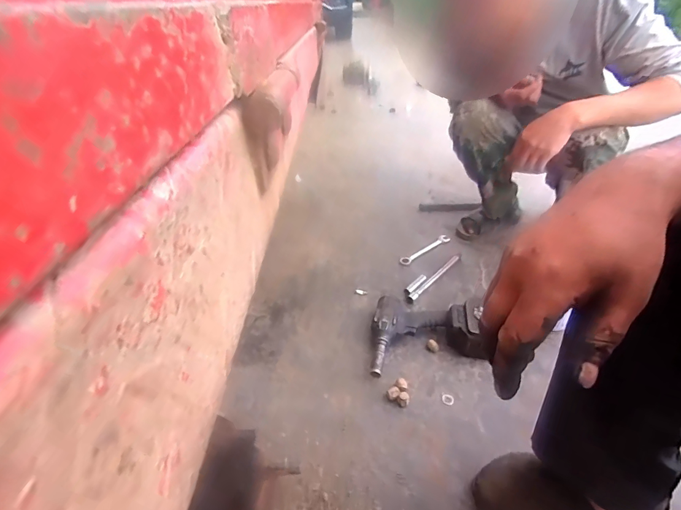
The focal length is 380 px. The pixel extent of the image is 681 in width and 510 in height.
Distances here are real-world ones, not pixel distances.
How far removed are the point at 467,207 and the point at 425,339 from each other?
2.010ft

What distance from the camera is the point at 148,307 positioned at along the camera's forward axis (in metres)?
0.070

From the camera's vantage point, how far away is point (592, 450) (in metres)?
0.491

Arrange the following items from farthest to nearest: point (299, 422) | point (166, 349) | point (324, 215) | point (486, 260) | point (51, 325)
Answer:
point (324, 215) → point (486, 260) → point (299, 422) → point (166, 349) → point (51, 325)

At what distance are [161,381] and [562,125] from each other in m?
0.881

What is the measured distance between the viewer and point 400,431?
66.2 centimetres

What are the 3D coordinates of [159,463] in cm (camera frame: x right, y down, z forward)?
(-3.3, 3.8, 6.9)

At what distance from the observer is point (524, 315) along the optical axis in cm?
24.5

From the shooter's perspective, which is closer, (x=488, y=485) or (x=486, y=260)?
(x=488, y=485)

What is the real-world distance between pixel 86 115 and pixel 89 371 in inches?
1.47

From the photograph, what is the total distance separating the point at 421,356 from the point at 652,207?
24.38 inches

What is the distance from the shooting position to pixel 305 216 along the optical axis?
4.081 feet

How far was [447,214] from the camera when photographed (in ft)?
4.197

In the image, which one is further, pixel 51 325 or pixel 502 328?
pixel 502 328

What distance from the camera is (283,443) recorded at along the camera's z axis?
0.664 meters

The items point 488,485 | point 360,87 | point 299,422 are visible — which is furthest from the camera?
point 360,87

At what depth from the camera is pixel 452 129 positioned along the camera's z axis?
93.3cm

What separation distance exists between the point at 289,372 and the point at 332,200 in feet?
2.311

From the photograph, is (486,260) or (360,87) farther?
(360,87)

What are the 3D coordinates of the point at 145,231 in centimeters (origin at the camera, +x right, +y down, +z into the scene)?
(-3.6, -0.4, 7.1)

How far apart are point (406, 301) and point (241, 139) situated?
845 millimetres

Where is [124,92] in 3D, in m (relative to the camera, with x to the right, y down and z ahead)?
(-0.038, -0.028, 0.066)

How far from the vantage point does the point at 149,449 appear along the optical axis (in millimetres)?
67
